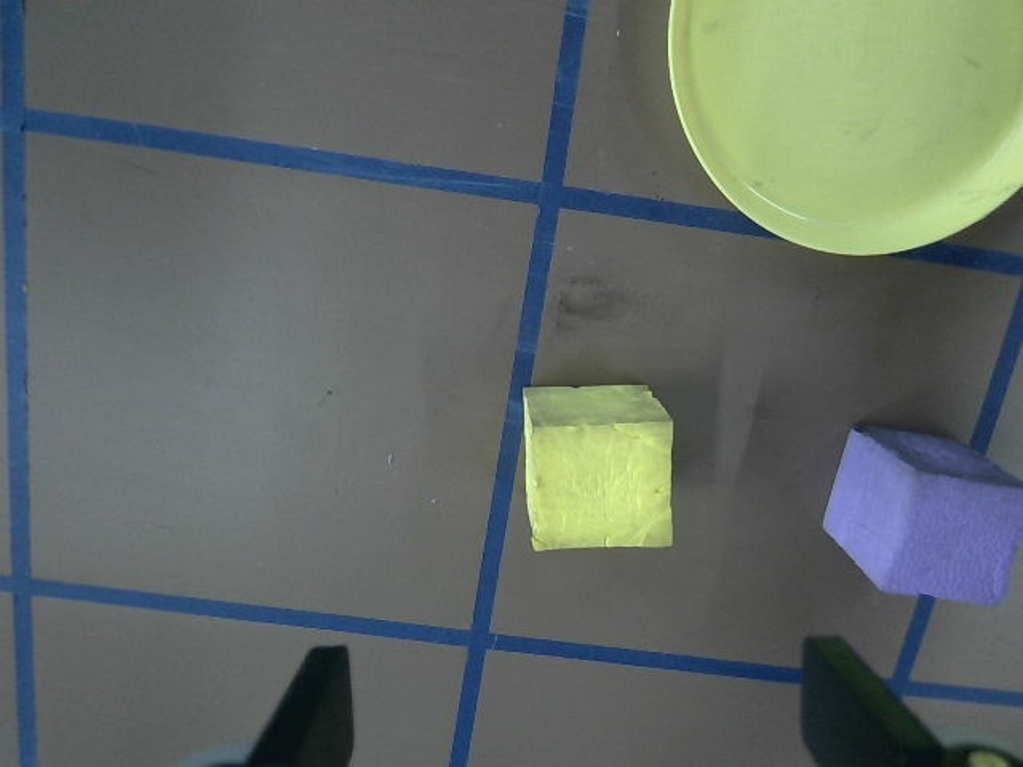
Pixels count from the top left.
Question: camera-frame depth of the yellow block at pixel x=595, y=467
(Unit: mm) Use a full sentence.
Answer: The yellow block at pixel x=595, y=467 is at a depth of 317 mm.

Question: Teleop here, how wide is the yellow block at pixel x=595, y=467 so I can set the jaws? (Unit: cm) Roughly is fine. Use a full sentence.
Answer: Edge to edge, the yellow block at pixel x=595, y=467 spans 6 cm.

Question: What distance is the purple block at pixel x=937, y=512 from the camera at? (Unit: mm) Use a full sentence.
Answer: The purple block at pixel x=937, y=512 lies at roughly 319 mm from the camera.

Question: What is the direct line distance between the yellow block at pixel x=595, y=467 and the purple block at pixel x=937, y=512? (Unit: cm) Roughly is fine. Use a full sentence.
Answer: From the yellow block at pixel x=595, y=467 to the purple block at pixel x=937, y=512 it is 15 cm.

